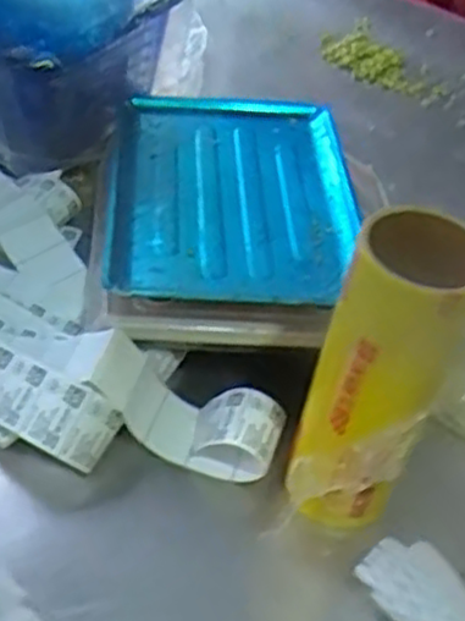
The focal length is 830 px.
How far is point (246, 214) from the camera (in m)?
0.805
